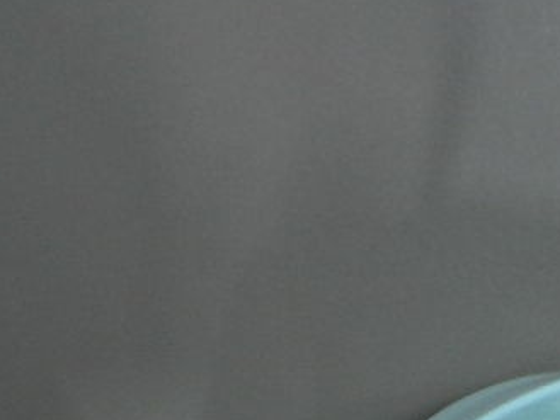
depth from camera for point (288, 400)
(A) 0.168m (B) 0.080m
(A)
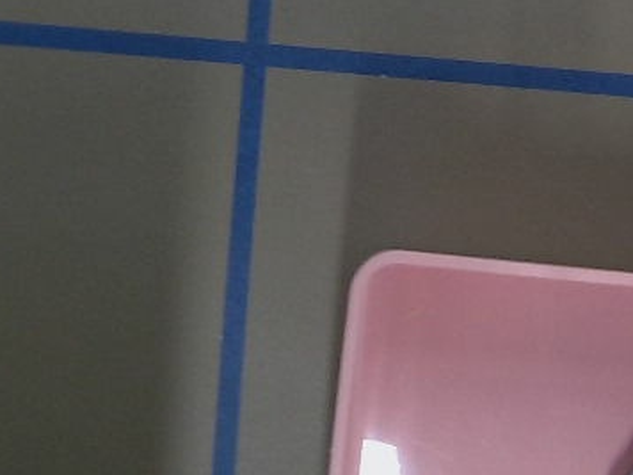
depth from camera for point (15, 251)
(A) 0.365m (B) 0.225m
(A)
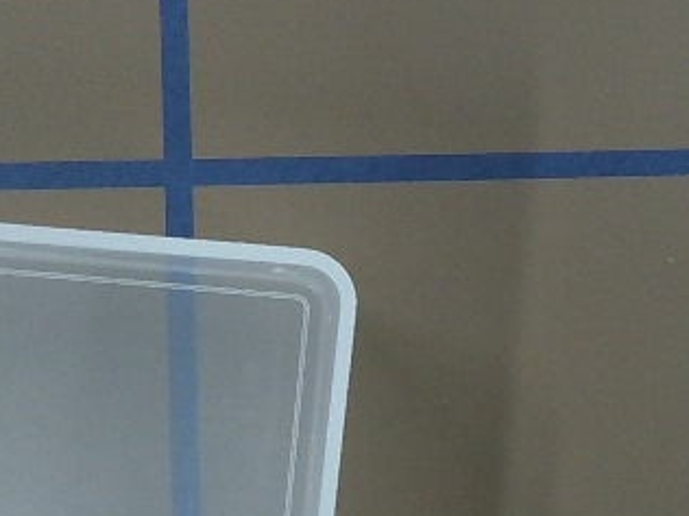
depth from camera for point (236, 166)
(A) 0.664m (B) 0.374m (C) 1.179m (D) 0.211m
(B)
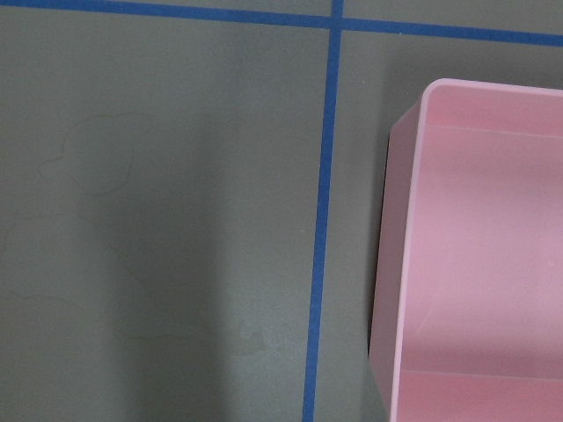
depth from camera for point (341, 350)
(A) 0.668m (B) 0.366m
(B)
